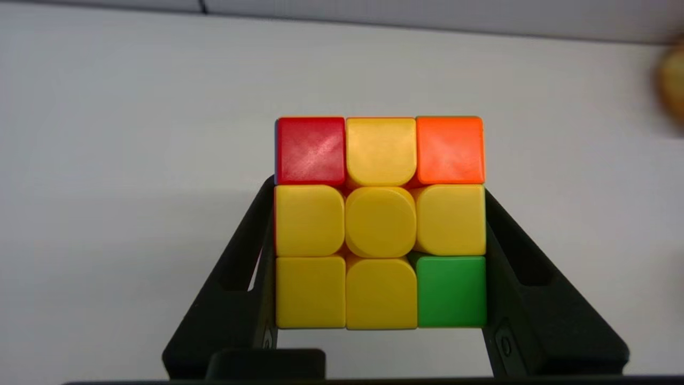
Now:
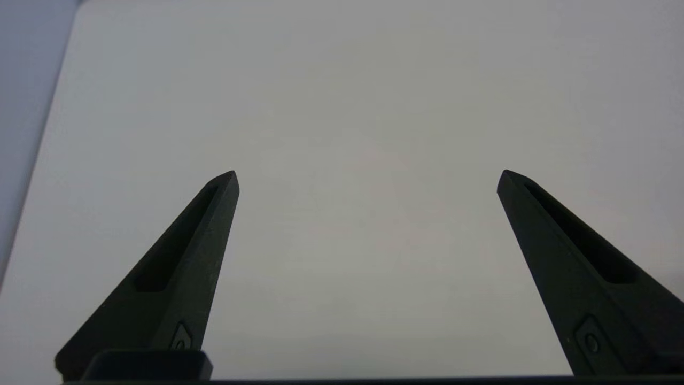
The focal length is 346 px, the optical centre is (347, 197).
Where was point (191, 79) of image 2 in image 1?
out of view
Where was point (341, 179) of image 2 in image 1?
out of view
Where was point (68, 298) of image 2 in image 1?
out of view
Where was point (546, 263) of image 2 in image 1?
on the gripper
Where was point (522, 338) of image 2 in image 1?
out of view
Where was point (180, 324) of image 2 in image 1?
on the gripper
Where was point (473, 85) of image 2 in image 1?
[218, 202]
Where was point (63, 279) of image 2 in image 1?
out of view
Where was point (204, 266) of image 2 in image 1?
on the gripper
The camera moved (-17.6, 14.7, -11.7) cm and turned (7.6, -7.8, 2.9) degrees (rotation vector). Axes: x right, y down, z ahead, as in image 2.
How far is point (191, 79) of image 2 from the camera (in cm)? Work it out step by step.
In image 1: out of view, so can't triangulate
Estimated depth ≈ 35.5 cm
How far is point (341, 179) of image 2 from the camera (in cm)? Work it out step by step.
In image 1: out of view, so can't triangulate
Estimated depth ≈ 31.2 cm
